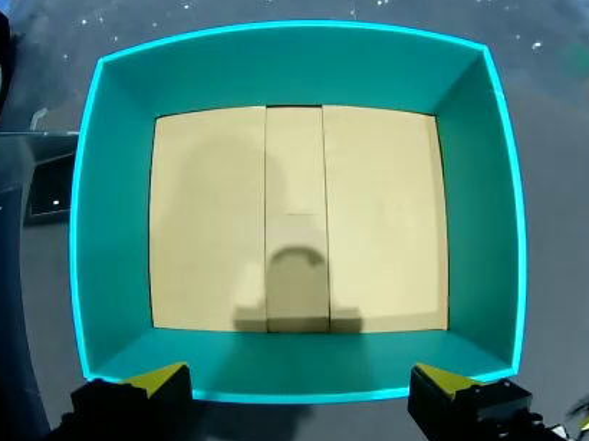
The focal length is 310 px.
viewer distance to the spot at pixel (x=167, y=387) (centimetres): 8.0
measured distance the spot at pixel (x=558, y=310) to the spot at pixel (x=167, y=387) (centimetres): 49.9
closer to camera (the spot at pixel (x=467, y=203) vs the spot at pixel (x=292, y=33)): spot at pixel (x=292, y=33)
